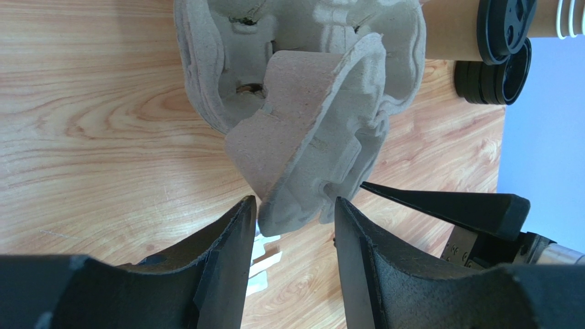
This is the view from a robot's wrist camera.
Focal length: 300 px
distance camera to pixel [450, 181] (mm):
509
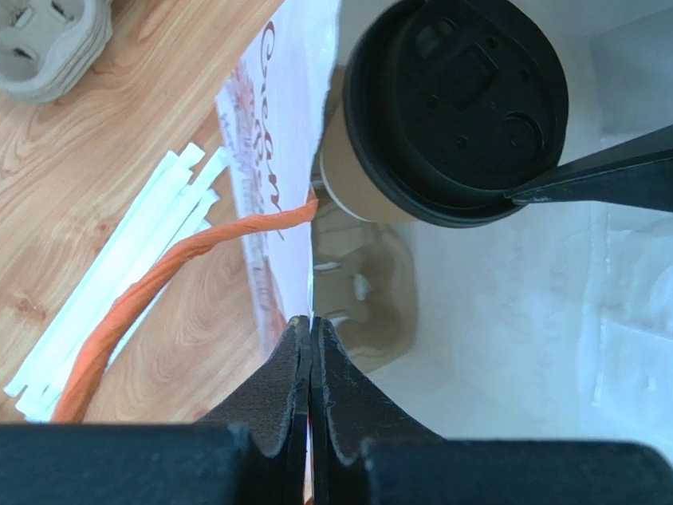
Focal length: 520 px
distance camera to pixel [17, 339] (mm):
418
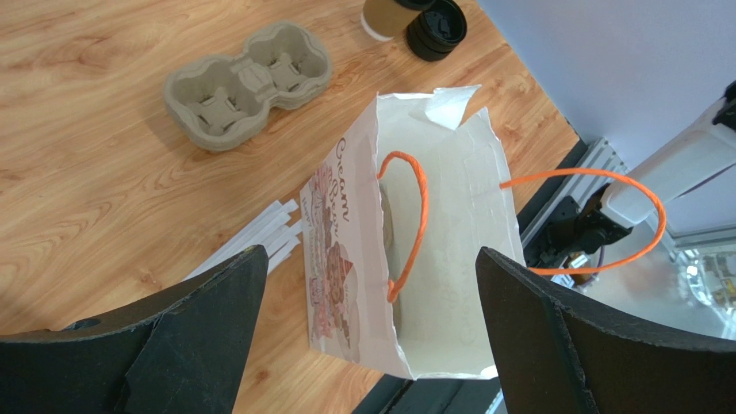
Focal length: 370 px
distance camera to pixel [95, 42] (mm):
461
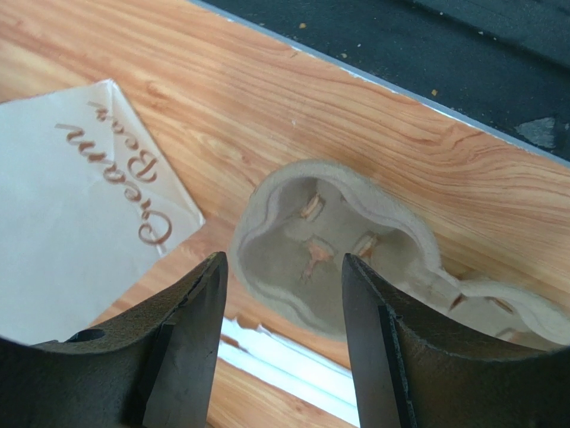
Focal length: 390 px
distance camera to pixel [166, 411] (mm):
76
